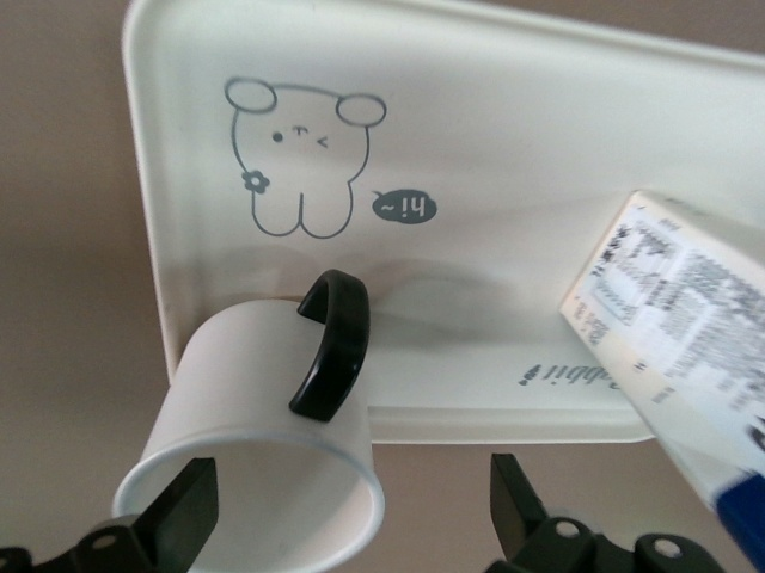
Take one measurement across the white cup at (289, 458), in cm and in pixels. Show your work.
True size ~ 9.1 cm
Endpoints: (165, 399), (384, 504)
Apparent size = sqrt((384 - 165)**2 + (504 - 399)**2) = 243 px
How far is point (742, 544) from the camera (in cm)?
14.9
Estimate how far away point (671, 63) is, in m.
0.180
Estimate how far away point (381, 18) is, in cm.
16.0
